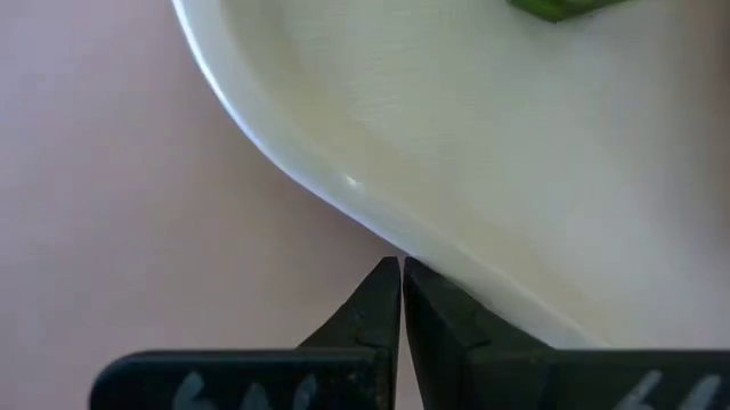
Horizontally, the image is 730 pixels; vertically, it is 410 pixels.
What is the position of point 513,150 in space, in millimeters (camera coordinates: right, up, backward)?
(57, 22, -143)

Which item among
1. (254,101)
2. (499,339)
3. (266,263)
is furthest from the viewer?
(266,263)

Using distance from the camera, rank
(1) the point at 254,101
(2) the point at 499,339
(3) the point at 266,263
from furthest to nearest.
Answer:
(3) the point at 266,263
(1) the point at 254,101
(2) the point at 499,339

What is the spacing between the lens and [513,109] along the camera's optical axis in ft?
0.46

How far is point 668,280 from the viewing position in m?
0.16

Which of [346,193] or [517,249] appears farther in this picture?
[517,249]

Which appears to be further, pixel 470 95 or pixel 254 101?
pixel 470 95

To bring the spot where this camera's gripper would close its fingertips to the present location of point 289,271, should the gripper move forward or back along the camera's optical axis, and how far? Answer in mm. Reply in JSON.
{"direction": "forward", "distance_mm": 26}

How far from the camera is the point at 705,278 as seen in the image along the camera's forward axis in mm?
163

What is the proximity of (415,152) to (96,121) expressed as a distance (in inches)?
4.08

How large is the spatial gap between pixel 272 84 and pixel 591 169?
129mm

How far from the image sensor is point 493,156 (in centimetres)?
14.2

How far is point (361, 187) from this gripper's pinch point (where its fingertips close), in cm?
2.9

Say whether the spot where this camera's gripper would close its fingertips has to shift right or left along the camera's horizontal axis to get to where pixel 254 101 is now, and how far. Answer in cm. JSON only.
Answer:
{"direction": "left", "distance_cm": 4.4}

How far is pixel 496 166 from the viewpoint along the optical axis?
14.3 centimetres

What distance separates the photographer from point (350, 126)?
0.13m

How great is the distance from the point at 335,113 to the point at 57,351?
0.399 feet

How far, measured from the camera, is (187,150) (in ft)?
0.39

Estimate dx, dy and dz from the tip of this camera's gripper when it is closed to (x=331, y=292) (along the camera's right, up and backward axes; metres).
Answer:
(-0.024, -0.013, -0.031)

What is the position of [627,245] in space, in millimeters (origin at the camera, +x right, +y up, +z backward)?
(112, -16, -157)

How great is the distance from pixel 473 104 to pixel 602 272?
0.304 ft

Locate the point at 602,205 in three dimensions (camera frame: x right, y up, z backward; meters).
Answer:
(0.098, 0.001, -0.153)

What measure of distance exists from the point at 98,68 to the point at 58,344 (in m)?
0.09

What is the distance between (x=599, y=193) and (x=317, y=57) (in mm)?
125

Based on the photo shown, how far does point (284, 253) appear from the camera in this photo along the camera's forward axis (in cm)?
13.4

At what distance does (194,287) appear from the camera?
12.8 centimetres

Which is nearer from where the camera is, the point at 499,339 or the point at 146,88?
the point at 499,339
